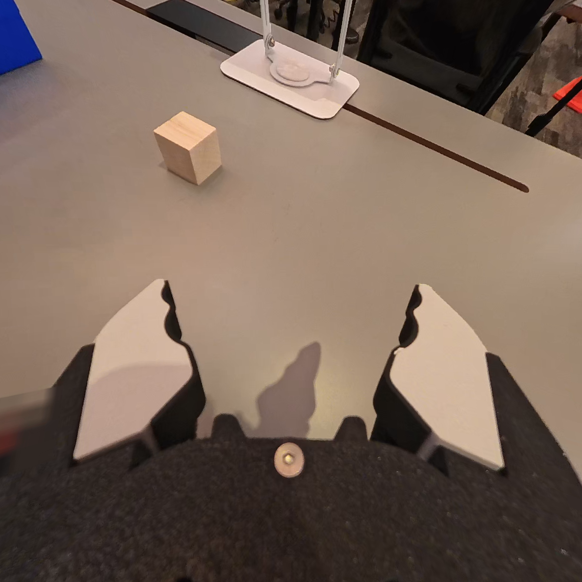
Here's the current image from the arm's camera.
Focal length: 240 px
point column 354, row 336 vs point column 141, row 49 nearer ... point column 354, row 336
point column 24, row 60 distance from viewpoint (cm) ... 36.8
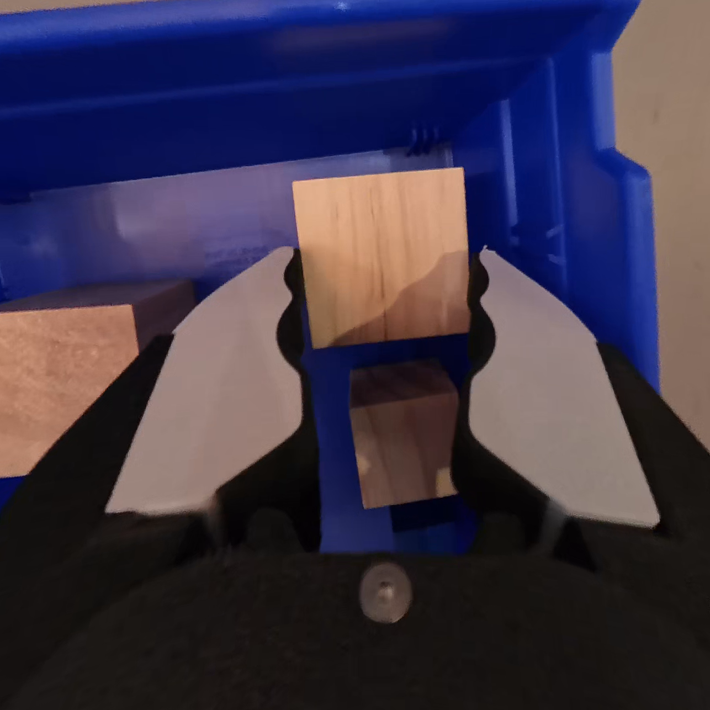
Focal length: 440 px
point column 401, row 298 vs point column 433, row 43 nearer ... point column 433, row 43
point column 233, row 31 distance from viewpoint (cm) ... 7.2
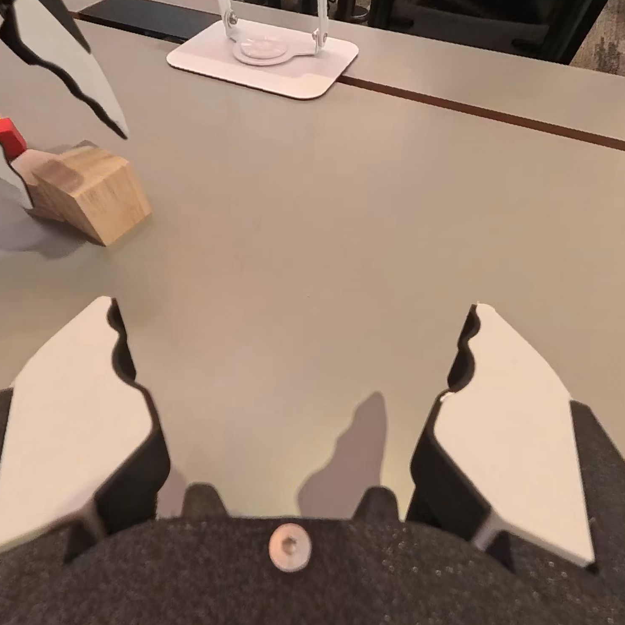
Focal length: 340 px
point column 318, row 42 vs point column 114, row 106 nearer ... point column 114, row 106
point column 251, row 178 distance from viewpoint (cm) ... 32.6
